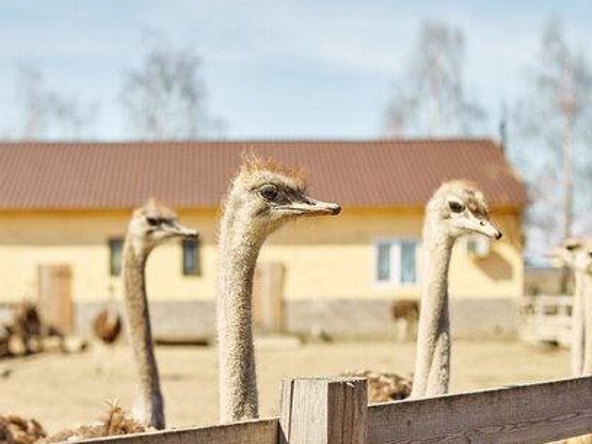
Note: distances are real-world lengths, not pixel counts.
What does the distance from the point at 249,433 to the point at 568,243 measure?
4.21m

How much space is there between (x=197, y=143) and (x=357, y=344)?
26.2 ft

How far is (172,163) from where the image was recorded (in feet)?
86.1

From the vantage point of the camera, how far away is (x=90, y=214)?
78.2 ft

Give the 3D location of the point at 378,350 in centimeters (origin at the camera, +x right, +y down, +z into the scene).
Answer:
(176, 272, 2080)

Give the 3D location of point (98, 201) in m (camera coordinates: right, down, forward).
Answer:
(-4.84, -0.50, 23.70)

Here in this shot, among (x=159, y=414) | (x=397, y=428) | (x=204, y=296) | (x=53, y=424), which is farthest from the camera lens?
(x=204, y=296)

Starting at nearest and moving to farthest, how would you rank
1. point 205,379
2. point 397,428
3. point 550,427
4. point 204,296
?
point 397,428 < point 550,427 < point 205,379 < point 204,296

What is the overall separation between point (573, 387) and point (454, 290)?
68.5 ft

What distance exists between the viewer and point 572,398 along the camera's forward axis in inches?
128

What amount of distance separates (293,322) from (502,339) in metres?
5.01

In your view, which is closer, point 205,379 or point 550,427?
point 550,427

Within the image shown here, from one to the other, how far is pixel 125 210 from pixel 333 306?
5.59 metres

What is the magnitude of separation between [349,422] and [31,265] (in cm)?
2217

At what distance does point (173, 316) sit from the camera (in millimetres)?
23224

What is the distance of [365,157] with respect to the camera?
87.4ft

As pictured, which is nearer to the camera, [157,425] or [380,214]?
[157,425]

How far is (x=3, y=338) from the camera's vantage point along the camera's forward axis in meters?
20.5

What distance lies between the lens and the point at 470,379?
14434 millimetres

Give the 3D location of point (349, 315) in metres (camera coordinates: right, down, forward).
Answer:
(1.30, 2.25, 23.65)

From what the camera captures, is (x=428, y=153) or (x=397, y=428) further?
(x=428, y=153)

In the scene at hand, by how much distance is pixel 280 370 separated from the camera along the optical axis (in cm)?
1602

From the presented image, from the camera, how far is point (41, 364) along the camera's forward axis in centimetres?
1776
